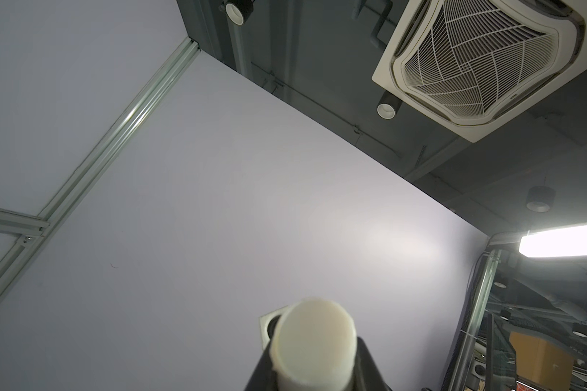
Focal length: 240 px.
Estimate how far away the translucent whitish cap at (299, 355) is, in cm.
6.8
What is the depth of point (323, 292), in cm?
62.7
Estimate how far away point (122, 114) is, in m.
0.606
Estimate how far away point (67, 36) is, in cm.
42.6
